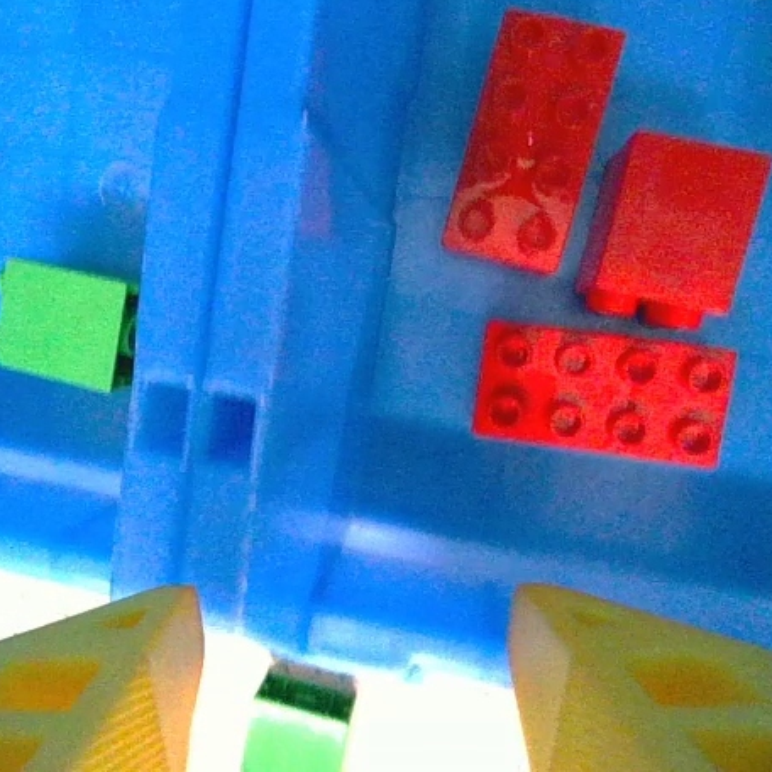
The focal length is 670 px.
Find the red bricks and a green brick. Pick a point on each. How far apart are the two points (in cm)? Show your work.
Red bricks: pixel (600, 391), depth ≈ 17.3 cm
Green brick: pixel (300, 730), depth ≈ 20.6 cm
Offset in the image plane ≈ 13.4 cm
Depth offset = 20.6 - 17.3 = 3.3 cm
Straight-line distance = √(offset in the image plane² + depth offset²) = √(13.4² + 3.3²) = 13.8 cm
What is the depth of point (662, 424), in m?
0.171
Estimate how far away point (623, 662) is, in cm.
6.8
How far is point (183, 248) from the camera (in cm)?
9.6
